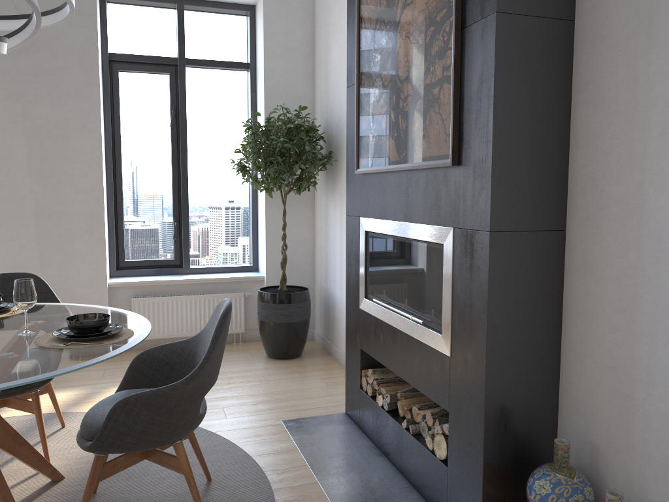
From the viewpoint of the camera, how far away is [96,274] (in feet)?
15.3

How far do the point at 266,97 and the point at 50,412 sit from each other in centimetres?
293

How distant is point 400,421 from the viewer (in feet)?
9.21

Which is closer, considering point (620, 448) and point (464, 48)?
point (620, 448)

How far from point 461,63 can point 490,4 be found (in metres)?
0.24

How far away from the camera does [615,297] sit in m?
1.89

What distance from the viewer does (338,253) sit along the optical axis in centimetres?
459

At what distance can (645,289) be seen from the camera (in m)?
1.78

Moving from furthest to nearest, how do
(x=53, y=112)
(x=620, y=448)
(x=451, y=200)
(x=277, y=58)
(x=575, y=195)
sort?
(x=277, y=58) > (x=53, y=112) > (x=451, y=200) > (x=575, y=195) > (x=620, y=448)

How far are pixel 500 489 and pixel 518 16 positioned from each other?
1.68 meters

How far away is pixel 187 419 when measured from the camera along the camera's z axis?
7.14ft

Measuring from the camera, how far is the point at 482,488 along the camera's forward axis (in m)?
2.10

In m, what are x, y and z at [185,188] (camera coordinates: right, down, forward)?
(-1.32, -0.55, 5.14)

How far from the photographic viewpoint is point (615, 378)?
74.8 inches

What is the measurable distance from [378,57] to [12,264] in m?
3.32

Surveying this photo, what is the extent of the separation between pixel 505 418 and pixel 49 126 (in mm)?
3983

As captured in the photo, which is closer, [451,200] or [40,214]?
[451,200]

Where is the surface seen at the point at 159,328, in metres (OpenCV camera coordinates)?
(-1.48, 0.65, 4.89)

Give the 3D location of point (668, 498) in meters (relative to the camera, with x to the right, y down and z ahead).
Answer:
(0.99, 0.73, 1.72)

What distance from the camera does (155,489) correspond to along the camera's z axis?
2.61 metres

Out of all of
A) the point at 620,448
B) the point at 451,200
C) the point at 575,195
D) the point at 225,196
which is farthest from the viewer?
the point at 225,196

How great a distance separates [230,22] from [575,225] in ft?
13.6
